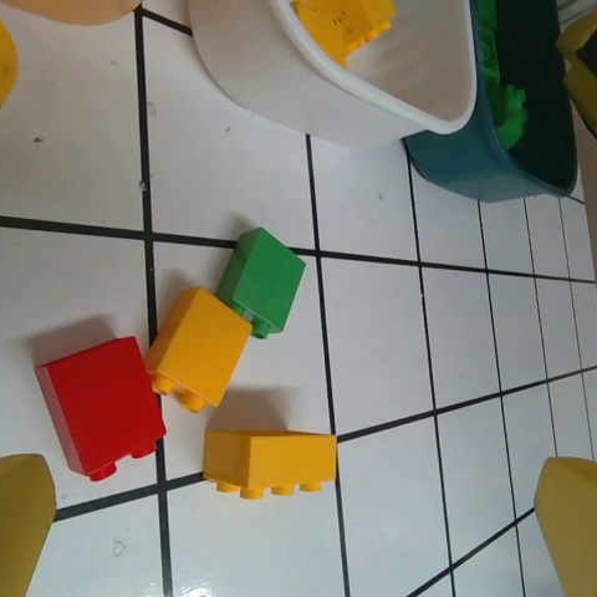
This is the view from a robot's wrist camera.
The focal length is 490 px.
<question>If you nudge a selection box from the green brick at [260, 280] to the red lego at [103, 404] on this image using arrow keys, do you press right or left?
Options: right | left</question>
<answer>left</answer>
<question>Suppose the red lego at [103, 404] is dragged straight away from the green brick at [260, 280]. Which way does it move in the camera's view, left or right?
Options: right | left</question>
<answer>left</answer>
